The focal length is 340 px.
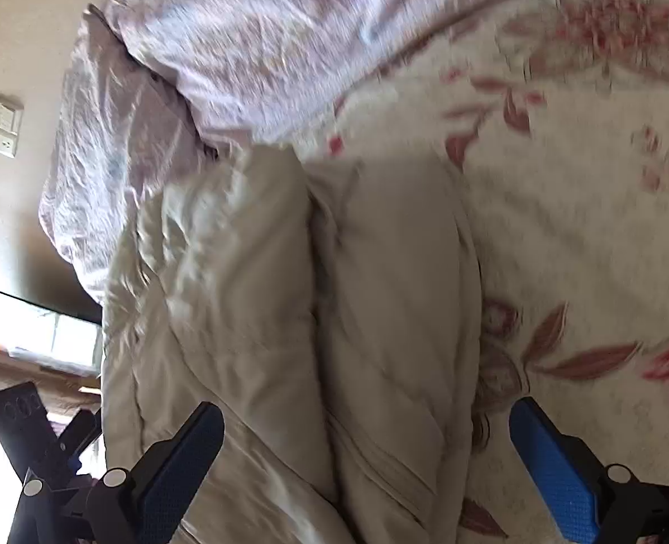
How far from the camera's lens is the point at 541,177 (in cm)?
14.5

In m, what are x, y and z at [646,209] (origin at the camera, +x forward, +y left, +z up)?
(0.103, -0.136, 0.033)

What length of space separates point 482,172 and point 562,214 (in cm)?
5.3

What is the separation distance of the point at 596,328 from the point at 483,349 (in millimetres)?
52

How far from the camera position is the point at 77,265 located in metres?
0.673

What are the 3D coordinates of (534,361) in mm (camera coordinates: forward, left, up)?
(123, -83, -36)

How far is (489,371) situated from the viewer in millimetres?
135

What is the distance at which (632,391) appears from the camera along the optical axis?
88 millimetres

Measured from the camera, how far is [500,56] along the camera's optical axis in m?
0.188

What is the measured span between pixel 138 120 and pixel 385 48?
1.087 feet

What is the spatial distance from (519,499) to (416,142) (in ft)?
0.696

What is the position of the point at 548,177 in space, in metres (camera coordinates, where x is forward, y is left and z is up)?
(0.143, -0.104, 0.050)

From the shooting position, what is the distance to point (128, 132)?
0.393m

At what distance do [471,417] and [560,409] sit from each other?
0.133 feet

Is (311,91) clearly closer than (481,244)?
No

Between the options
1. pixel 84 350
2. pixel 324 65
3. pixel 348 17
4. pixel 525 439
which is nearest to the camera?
pixel 525 439

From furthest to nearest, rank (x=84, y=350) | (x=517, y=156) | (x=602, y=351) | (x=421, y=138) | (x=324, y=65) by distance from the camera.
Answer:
(x=84, y=350) → (x=324, y=65) → (x=421, y=138) → (x=517, y=156) → (x=602, y=351)

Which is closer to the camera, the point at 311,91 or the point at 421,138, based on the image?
the point at 421,138

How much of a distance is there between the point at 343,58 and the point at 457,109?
146 millimetres

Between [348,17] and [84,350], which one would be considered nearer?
[348,17]

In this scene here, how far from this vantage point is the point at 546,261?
0.435ft

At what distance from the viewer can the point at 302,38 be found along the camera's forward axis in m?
0.276

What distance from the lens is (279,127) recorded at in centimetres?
35.9
